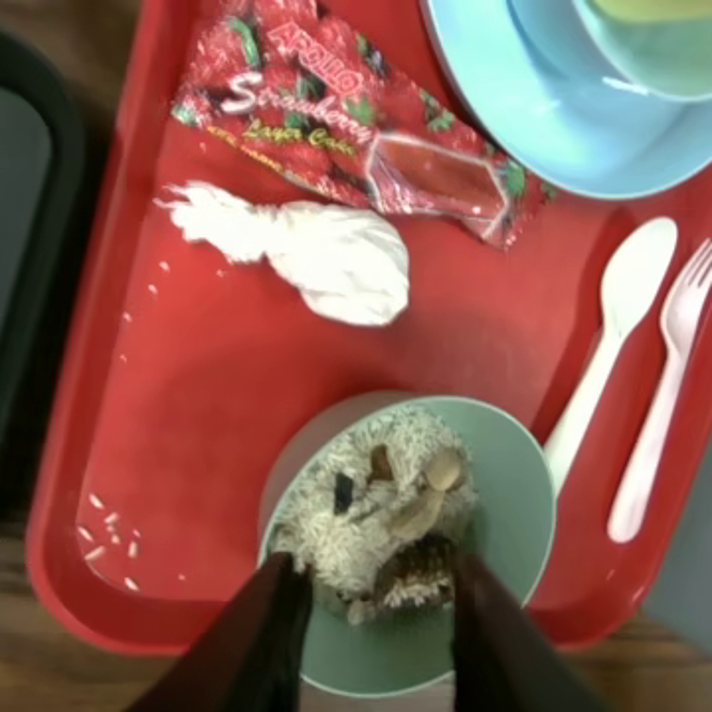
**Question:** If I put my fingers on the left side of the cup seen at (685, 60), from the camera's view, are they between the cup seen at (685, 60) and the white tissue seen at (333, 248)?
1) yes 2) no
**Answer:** 1

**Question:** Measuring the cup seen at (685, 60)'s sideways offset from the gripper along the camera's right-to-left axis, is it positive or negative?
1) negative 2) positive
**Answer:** 1

